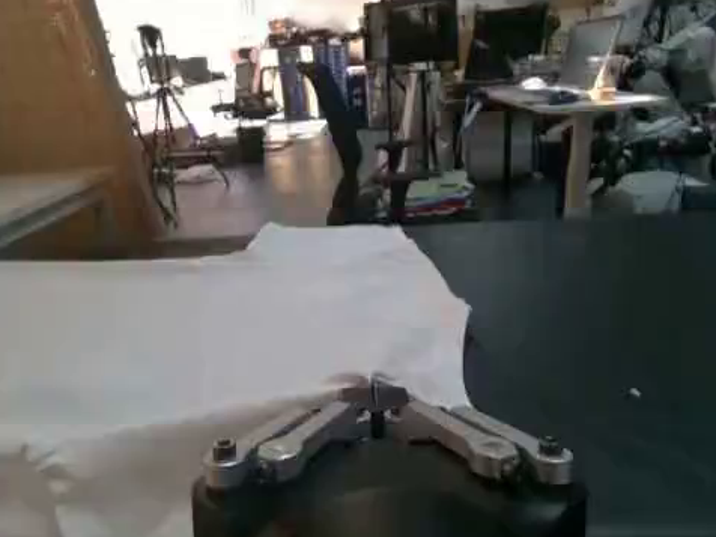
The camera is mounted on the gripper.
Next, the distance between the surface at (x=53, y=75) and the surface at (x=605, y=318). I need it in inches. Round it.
60
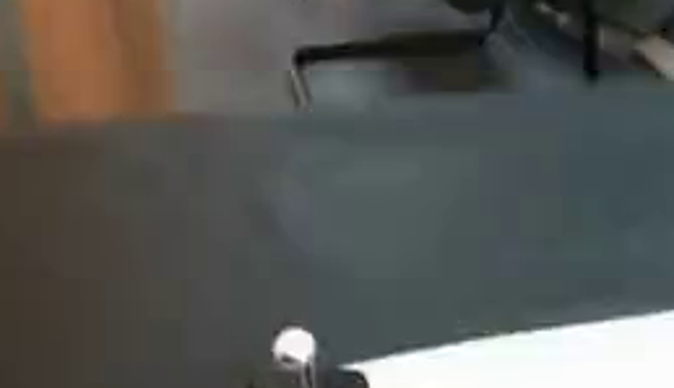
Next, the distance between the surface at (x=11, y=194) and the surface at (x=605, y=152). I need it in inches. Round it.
12
